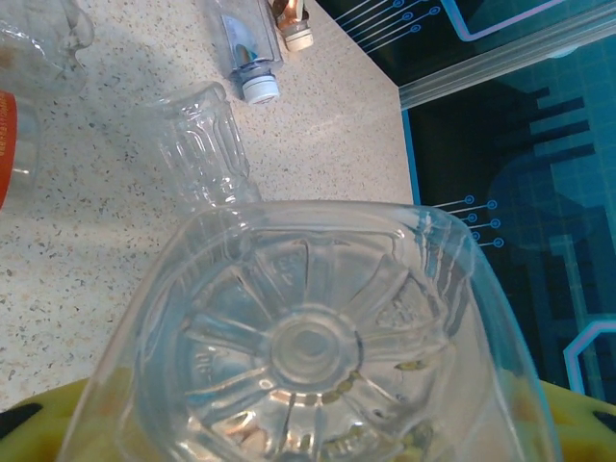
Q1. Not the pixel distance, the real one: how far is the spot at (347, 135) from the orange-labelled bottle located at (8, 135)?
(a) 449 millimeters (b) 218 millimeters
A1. (a)

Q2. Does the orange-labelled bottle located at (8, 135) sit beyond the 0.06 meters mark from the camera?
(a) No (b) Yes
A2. (b)

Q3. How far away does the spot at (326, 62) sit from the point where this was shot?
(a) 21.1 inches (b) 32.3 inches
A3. (a)

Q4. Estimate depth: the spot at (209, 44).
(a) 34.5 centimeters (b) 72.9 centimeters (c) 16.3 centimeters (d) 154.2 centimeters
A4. (a)

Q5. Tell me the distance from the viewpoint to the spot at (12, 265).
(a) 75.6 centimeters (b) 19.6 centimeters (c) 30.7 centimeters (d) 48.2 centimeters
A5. (b)

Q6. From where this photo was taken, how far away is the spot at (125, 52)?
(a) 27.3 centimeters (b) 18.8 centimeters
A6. (a)

